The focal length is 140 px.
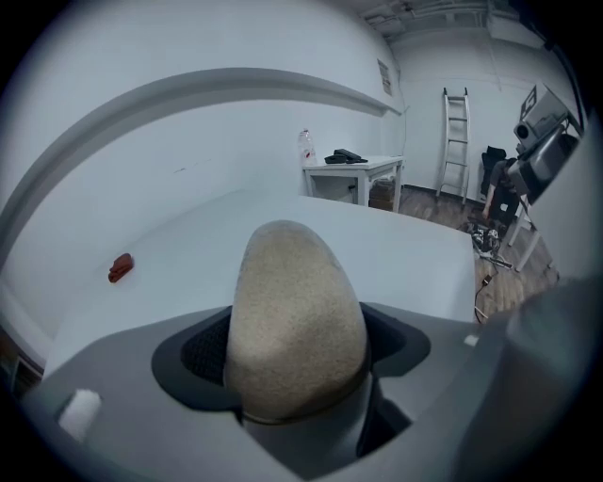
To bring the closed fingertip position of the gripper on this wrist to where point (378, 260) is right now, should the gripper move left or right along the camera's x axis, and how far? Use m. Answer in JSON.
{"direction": "right", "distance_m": 0.081}

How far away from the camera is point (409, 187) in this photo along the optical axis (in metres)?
2.236

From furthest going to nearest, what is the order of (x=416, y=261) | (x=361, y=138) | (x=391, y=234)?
(x=361, y=138) → (x=391, y=234) → (x=416, y=261)

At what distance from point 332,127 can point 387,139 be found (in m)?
1.339

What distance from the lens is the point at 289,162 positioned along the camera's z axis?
99.2 centimetres

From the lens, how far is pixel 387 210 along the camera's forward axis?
173.3 cm

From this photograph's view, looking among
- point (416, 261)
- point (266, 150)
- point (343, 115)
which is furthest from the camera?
point (343, 115)

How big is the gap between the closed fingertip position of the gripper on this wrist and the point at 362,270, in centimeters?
7.0

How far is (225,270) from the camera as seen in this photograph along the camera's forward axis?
0.187 metres

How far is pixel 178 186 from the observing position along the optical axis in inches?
23.99

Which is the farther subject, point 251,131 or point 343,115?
point 343,115

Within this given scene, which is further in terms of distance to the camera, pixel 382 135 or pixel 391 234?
pixel 382 135

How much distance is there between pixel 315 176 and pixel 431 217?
1571 millimetres

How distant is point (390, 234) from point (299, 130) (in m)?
1.133

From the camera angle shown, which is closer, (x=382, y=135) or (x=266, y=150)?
(x=266, y=150)

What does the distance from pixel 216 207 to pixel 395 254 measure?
64.3 cm

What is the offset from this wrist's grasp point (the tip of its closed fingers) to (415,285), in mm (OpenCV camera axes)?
(101, -10, 0)

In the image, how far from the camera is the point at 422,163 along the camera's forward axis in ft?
6.099

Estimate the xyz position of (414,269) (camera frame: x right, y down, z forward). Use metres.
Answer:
(0.119, 0.031, 0.126)

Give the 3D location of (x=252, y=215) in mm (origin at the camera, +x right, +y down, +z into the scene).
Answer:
(-126, -66, 358)

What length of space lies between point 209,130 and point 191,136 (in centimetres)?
10.7

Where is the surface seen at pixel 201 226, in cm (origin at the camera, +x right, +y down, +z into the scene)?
(-30.7, -4.3, 38.4)

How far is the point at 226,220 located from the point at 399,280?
401 millimetres

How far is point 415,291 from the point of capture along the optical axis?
4.17 inches

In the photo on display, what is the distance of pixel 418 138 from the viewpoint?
1.701 meters

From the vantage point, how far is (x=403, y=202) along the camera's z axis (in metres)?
1.822
